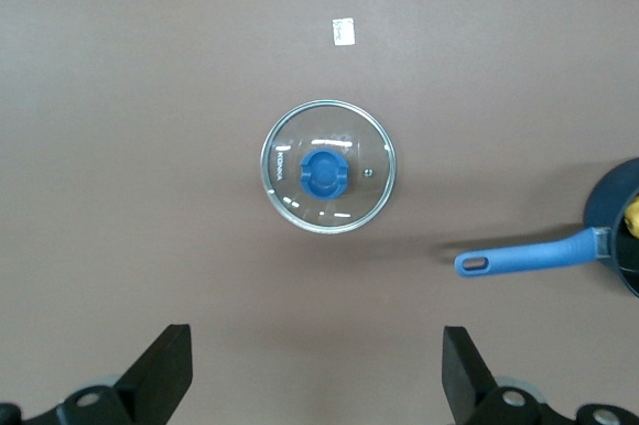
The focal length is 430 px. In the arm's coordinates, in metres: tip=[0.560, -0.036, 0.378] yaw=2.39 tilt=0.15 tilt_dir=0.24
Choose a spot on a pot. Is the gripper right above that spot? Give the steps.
Pot: pixel (613, 205)
Going straight down, the gripper lands at: (362, 158)
Offset right in the picture ≈ 0.282 m
Offset up in the picture ≈ -0.043 m
Picture right, in the arm's axes = (cos(yaw), sin(yaw)) = (cos(2.39), sin(2.39)) = (-0.731, 0.683)
Picture up, in the arm's axes = (-sin(yaw), cos(yaw)) = (-0.683, -0.731)
Move = offset right × picture right + offset up × picture up = 0.282 × (-0.731, 0.683) + (-0.043) × (-0.683, -0.731) = (-0.177, 0.224) m
Target = tip + move = (0.560, -0.036) + (-0.177, 0.224) = (0.383, 0.188) m
Distance to move = √((-0.177)² + 0.224²) = 0.285 m
Lined up (within 0.02 m)? 0.285 ≥ 0.02, so no
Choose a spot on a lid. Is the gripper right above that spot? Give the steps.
Lid: pixel (327, 166)
Going straight down, the gripper lands at: (362, 158)
Offset right in the picture ≈ -0.038 m
Offset up in the picture ≈ 0.000 m
Picture right, in the arm's axes = (cos(yaw), sin(yaw)) = (cos(2.39), sin(2.39)) = (-0.731, 0.683)
Picture up, in the arm's axes = (-sin(yaw), cos(yaw)) = (-0.683, -0.731)
Move = offset right × picture right + offset up × picture up = -0.038 × (-0.731, 0.683) + 0.000 × (-0.683, -0.731) = (0.028, -0.026) m
Target = tip + move = (0.560, -0.036) + (0.028, -0.026) = (0.588, -0.062) m
Distance to move = √(0.028² + (-0.026)²) = 0.038 m
Lined up (within 0.02 m)? 0.038 ≥ 0.02, so no
